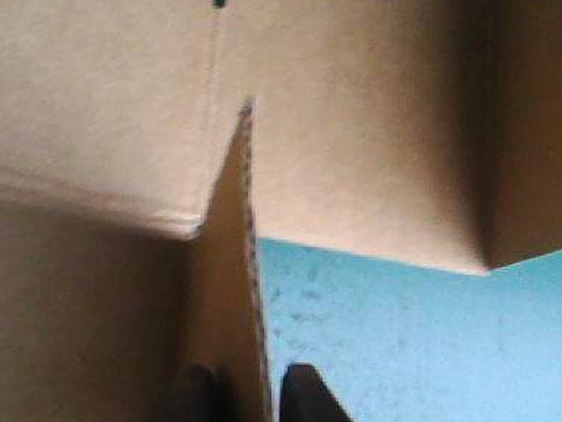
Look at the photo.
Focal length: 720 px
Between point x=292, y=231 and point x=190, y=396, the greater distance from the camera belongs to point x=292, y=231.
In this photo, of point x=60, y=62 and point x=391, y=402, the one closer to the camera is point x=60, y=62.
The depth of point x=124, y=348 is 223 mm.
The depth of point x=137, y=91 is 232 mm.
